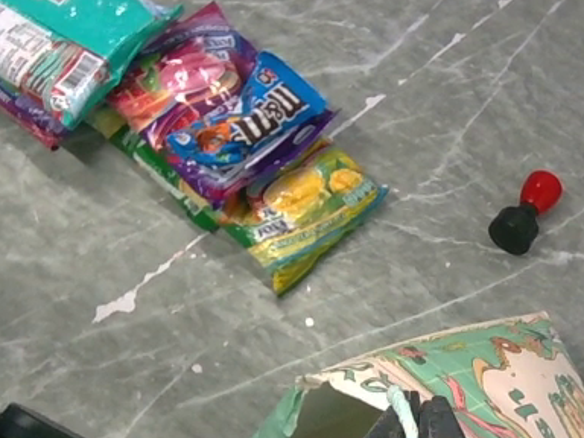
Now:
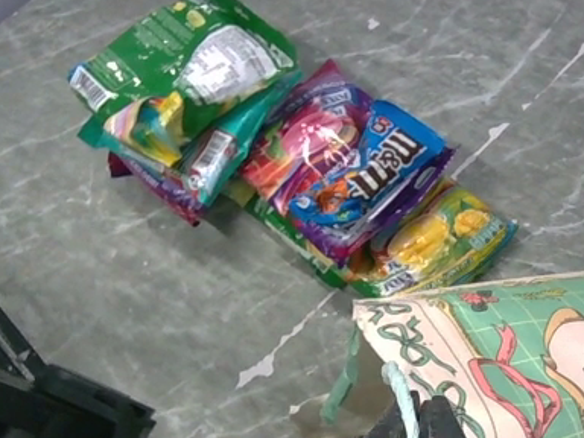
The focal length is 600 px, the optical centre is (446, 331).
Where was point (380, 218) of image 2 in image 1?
[259, 166]
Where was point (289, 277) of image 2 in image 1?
[156, 216]
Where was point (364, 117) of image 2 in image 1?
[248, 66]
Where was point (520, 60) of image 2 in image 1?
[399, 38]
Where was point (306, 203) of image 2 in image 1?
[186, 139]
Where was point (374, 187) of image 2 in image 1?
[257, 135]
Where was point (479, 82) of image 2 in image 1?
[359, 53]
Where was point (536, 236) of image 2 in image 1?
[403, 202]
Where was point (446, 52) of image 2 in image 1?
[329, 18]
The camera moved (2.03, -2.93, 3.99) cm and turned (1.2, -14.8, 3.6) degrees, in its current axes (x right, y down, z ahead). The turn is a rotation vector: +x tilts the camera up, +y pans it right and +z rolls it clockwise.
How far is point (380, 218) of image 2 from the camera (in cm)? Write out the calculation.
Same point in image 1: (259, 166)
Lens distortion: small
Without the rotation = (259, 166) rotated by (-1.2, 14.8, -3.6) degrees = (411, 193)
Shift in x = 411 - 380 = 31 px
Pixels from centre = 411 - 446 = -35 px
Depth = (focal length × move right - pixels from centre × move ahead) / shift = (600 × 2.03 - (-35) × 3.99) / 31 = (1218 - (-139.65)) / 31 = 1357.65 / 31 = 43.8 cm
